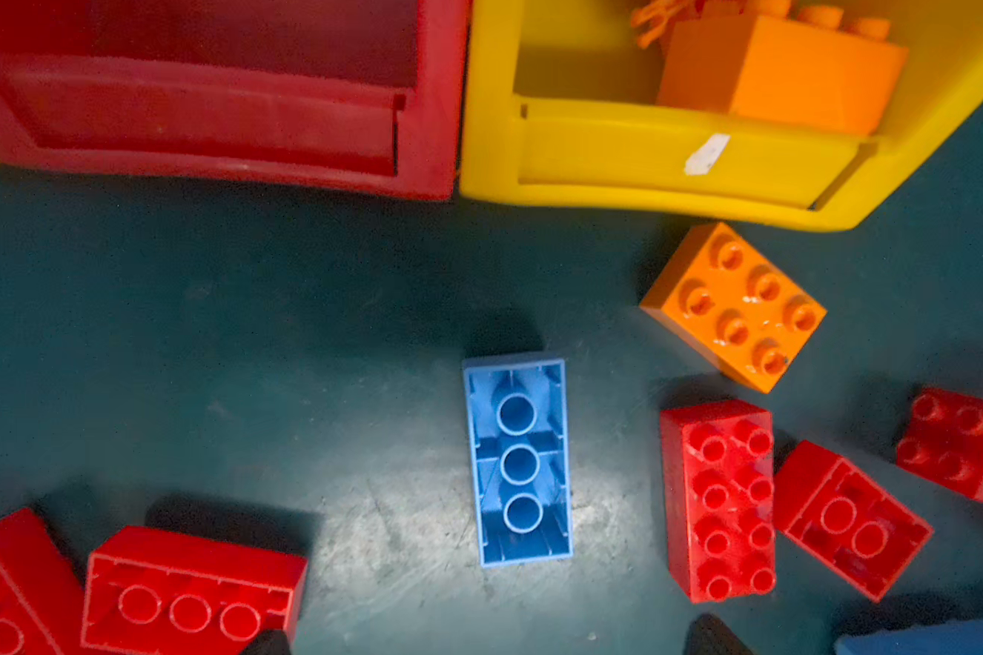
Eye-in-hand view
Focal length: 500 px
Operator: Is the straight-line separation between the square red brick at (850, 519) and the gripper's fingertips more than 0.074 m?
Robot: yes
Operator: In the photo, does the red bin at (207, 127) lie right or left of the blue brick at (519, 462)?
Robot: left
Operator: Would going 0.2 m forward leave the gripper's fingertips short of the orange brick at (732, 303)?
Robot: no
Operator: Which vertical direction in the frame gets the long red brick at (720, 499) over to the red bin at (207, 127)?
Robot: up
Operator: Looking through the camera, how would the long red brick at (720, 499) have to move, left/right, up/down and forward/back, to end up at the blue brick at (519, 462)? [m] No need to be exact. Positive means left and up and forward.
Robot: 0.07, 0.01, 0.00
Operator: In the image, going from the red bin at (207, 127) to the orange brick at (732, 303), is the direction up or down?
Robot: down
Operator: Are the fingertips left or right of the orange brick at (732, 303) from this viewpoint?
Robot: left
